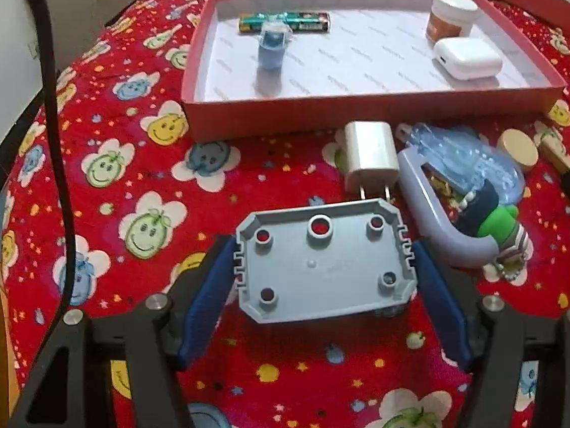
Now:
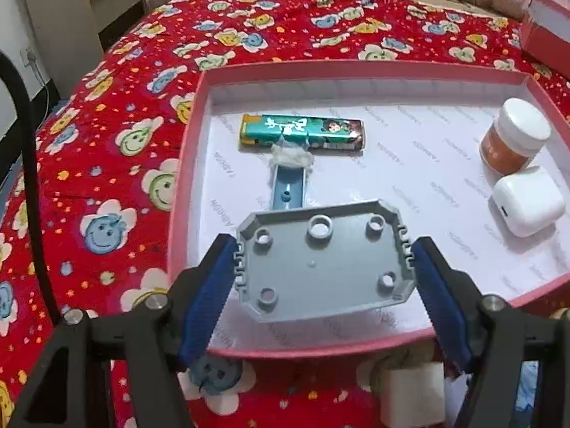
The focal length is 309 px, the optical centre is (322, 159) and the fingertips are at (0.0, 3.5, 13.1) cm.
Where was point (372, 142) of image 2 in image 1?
[336, 26]
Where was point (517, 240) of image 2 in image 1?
[458, 83]
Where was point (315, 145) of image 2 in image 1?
[293, 27]
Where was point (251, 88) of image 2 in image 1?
[246, 2]
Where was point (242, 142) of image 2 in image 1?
[241, 29]
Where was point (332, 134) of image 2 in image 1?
[305, 19]
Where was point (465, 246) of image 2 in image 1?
[411, 80]
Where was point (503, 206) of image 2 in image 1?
[442, 56]
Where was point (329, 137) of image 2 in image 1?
[303, 21]
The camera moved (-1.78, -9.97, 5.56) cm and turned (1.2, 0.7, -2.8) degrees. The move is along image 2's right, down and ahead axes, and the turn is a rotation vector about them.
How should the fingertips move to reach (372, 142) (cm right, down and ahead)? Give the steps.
In image 1: (336, 26)
Lens distortion: too large to triangulate
Estimated depth ~ 20.5 cm
Right of the camera = (x - centre x) * depth / focal length = (372 - 322) * 20.5 / 309 = 3.3 cm
Down from the camera = (y - centre y) * depth / focal length = (142 - 159) * 20.5 / 309 = -1.1 cm
Offset = (right, down, depth) - fingertips = (3.3, -1.1, 20.5) - (0.0, 3.5, 13.1) = (3.3, -4.6, 7.4) cm
Is that point where the fingertips would close? no
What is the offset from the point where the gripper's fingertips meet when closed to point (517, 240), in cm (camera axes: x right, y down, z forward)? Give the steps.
In image 1: (458, 83)
Lens distortion: too large to triangulate
Estimated depth ~ 16.4 cm
Right of the camera ~ 12.5 cm
Down from the camera ~ 5.2 cm
Offset = (right, down, depth) - fingertips = (12.5, 5.2, 16.4) - (0.0, 3.5, 13.1) = (12.5, 1.7, 3.3) cm
Is that point where the fingertips would close? no
